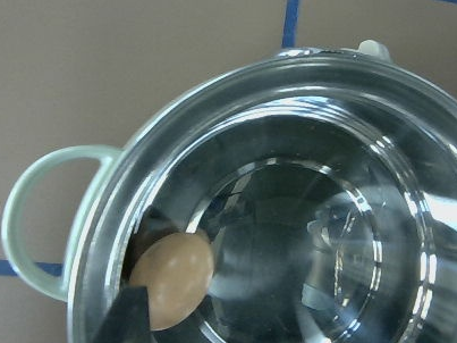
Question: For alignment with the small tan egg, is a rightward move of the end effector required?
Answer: no

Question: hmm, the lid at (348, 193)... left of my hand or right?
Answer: right

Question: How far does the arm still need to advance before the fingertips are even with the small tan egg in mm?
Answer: about 131 millimetres

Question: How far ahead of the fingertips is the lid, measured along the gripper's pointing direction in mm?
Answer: about 195 millimetres

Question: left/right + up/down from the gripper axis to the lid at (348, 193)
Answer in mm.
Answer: right: 44 millimetres, down: 20 millimetres

